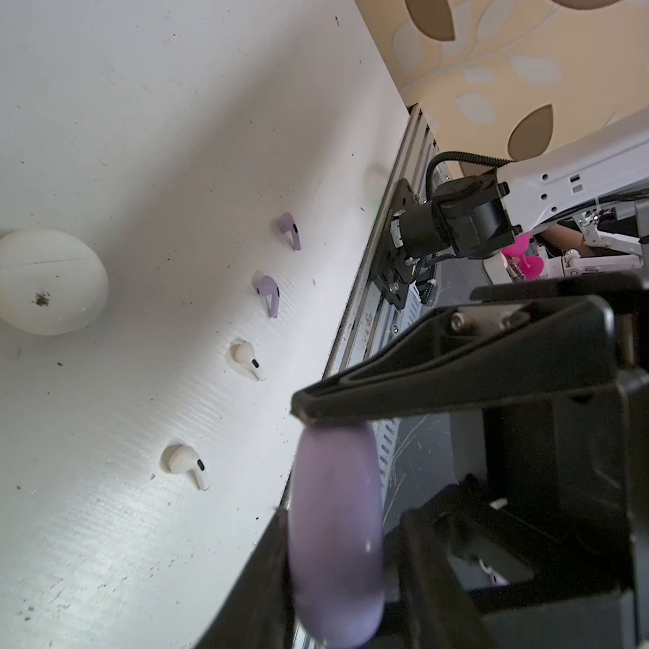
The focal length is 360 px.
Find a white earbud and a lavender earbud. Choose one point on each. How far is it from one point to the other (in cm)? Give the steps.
White earbud: at (183, 461), depth ≈ 21.7 cm
Lavender earbud: at (287, 226), depth ≈ 32.4 cm
Gap in the image plane ≈ 16.4 cm
Depth gap = 32.4 − 21.7 = 10.7 cm
Total distance = √(gap in the image plane² + depth gap²) = √(16.4² + 10.7²) = 19.6 cm
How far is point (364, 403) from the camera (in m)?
0.086
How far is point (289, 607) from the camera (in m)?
0.078
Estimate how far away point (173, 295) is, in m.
0.237
